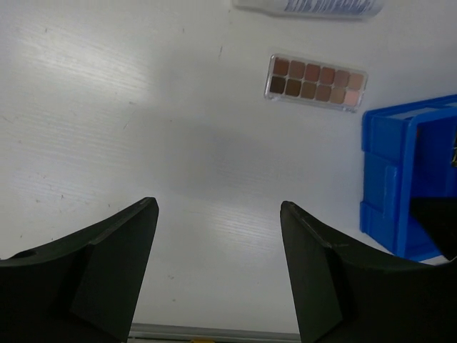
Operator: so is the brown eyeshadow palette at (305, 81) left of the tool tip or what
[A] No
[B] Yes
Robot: [A]
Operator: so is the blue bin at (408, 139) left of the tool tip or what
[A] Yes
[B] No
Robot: [B]
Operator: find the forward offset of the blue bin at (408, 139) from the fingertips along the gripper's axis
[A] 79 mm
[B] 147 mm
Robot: [B]
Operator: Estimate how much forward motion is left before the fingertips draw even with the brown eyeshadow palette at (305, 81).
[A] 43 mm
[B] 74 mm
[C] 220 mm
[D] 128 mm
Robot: [C]
